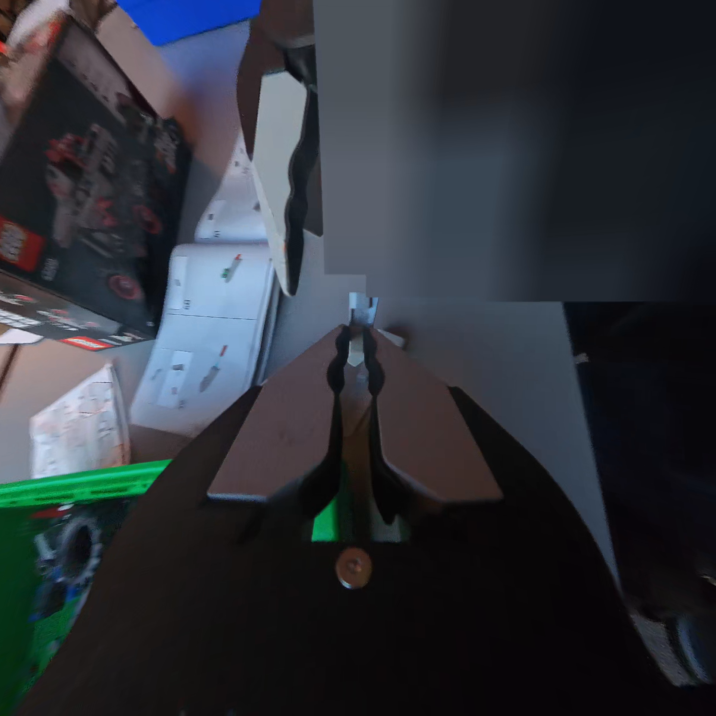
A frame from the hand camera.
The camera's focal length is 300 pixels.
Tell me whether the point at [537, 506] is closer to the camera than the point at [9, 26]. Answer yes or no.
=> yes
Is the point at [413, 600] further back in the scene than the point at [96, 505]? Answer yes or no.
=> no
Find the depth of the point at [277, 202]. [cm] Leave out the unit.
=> 13.3
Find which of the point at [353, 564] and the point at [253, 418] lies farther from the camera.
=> point at [253, 418]
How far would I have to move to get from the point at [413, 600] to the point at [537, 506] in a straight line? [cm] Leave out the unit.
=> 3.4
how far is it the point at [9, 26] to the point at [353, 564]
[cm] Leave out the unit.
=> 499.3
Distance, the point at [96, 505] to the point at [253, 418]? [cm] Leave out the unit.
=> 24.5
